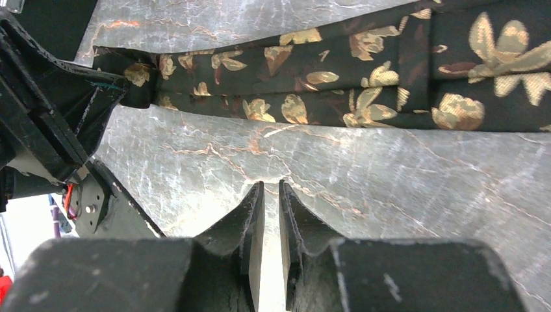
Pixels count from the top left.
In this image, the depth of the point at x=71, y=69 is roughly 0.172 m.
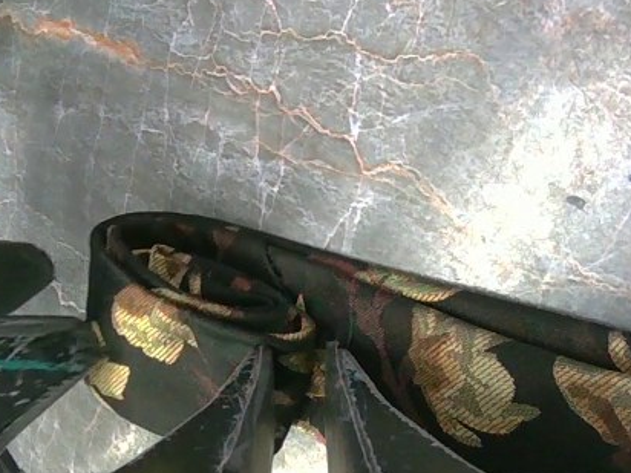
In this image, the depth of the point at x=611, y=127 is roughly 0.120 m.
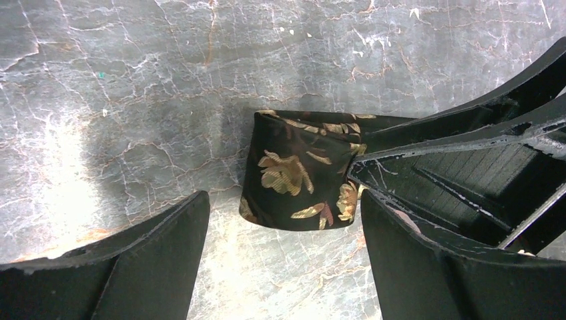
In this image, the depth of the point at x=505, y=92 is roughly 0.153 m.
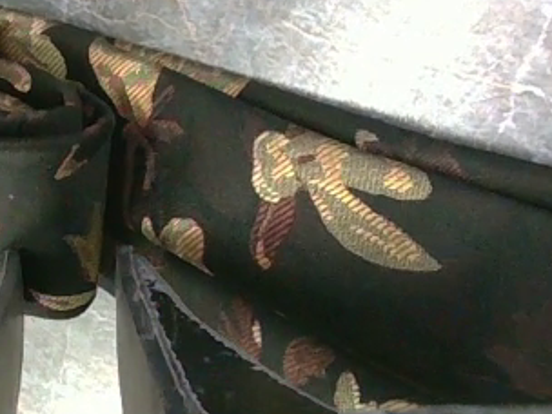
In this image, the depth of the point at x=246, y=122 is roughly 0.139 m.
